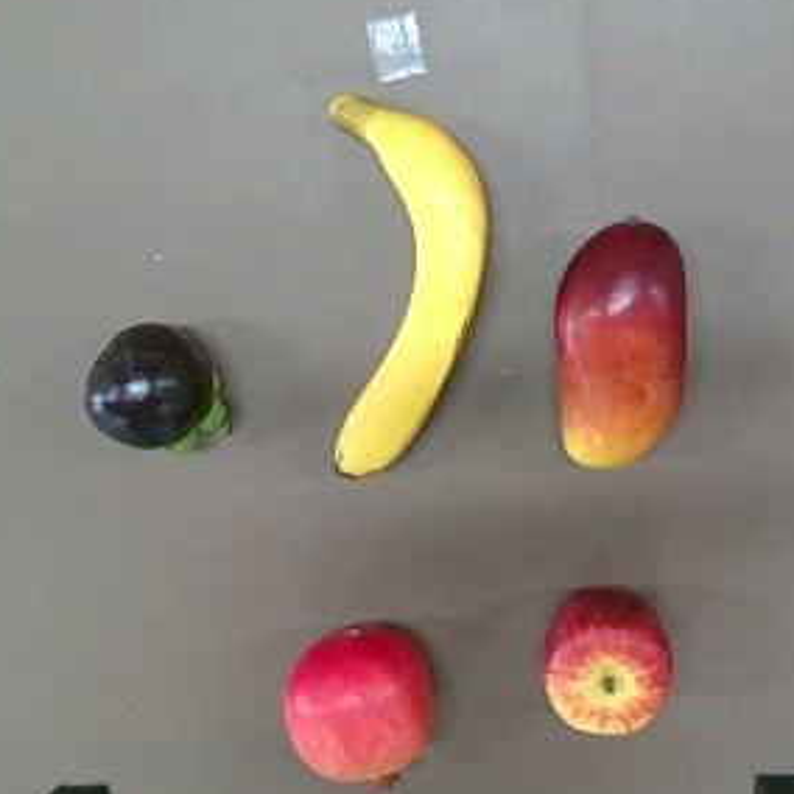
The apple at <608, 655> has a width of 63 mm.
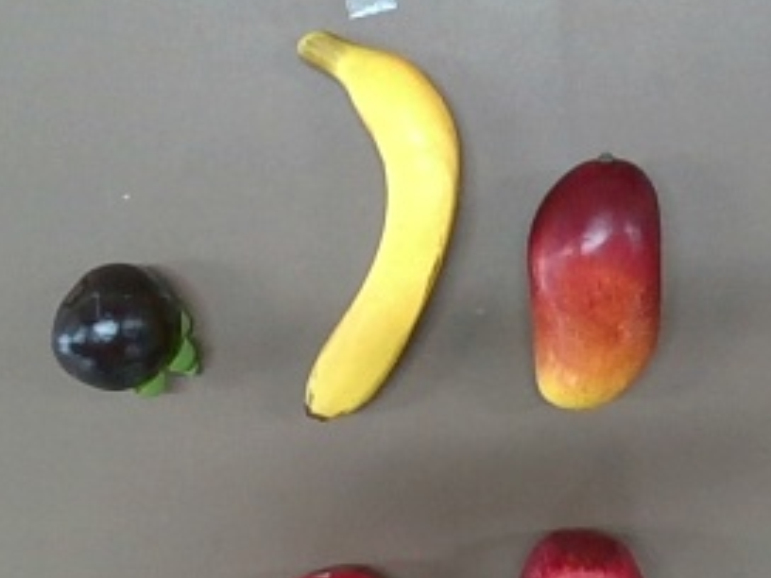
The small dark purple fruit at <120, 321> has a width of 64 mm.
